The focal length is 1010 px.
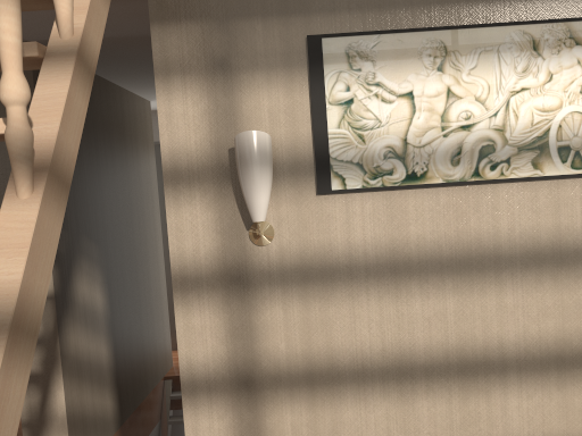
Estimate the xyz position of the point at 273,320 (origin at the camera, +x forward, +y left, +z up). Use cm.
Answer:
(321, 6, -33)

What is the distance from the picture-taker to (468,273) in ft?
10.4

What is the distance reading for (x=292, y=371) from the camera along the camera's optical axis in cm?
321

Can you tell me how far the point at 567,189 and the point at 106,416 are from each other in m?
4.13

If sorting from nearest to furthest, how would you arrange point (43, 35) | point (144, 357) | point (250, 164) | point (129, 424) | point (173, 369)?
point (250, 164) → point (43, 35) → point (129, 424) → point (144, 357) → point (173, 369)

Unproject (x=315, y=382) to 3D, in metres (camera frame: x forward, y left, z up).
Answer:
(3.21, -0.08, -0.53)

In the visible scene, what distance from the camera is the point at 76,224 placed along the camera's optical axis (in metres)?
6.14

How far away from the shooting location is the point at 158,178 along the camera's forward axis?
1019cm

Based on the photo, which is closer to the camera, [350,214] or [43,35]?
[350,214]

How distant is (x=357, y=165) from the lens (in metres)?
3.17

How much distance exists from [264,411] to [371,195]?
0.77m

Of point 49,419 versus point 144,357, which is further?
point 144,357

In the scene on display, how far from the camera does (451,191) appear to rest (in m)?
3.18

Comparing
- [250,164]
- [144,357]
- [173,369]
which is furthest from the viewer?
[173,369]

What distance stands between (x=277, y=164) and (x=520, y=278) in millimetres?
849

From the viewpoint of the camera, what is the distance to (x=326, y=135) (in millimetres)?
3164

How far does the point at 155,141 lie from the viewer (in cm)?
1017

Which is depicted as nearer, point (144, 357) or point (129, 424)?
point (129, 424)

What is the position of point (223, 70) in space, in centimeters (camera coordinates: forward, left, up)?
(319, 21, 45)

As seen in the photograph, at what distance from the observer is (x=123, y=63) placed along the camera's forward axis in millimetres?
6563

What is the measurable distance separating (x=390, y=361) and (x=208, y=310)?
604 mm

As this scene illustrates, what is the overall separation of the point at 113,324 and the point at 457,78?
4.28m

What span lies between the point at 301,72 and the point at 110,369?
4010mm
